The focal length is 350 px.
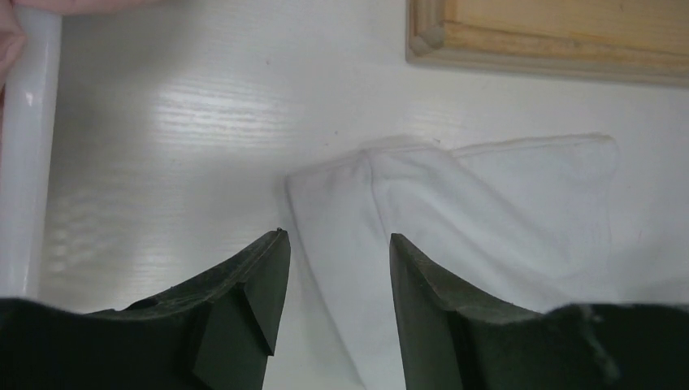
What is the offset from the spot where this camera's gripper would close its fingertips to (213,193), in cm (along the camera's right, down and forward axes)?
(-9.0, -2.0, 9.6)

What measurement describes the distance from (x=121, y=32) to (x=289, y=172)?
13.5 cm

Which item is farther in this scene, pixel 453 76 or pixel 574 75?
pixel 574 75

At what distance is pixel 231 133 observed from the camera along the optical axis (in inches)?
9.63

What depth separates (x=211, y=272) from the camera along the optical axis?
0.097 meters

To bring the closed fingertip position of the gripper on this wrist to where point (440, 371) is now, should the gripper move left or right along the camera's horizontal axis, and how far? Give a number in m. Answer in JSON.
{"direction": "right", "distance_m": 0.022}

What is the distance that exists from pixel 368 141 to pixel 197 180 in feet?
0.426

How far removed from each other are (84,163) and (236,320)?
198mm

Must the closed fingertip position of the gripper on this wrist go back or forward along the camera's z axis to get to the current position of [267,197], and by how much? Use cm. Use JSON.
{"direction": "forward", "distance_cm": 10.9}

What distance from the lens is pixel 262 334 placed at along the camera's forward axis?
4.21 inches

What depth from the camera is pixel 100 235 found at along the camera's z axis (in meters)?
0.226

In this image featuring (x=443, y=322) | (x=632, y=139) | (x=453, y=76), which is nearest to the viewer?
(x=443, y=322)

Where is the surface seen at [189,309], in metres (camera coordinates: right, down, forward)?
(-0.031, 0.021, 0.067)

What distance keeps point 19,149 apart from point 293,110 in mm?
161

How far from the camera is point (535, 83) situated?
32.9 cm

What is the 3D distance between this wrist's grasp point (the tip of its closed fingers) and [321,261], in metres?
0.135

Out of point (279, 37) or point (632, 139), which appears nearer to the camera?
point (279, 37)

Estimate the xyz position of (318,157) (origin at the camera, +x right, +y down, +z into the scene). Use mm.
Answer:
(-23, -32, 268)

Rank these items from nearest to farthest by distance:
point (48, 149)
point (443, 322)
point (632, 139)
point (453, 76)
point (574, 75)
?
point (443, 322)
point (48, 149)
point (453, 76)
point (574, 75)
point (632, 139)

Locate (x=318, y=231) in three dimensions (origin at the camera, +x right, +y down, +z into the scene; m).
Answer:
(-0.024, 0.026, 0.275)

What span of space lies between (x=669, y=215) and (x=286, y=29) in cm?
49.3

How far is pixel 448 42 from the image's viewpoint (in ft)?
0.776

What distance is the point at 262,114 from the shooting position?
0.820 ft

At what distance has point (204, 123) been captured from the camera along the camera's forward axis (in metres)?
0.238

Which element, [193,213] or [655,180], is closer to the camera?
[193,213]

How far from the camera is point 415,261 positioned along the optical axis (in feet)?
0.346

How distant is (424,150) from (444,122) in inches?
1.22
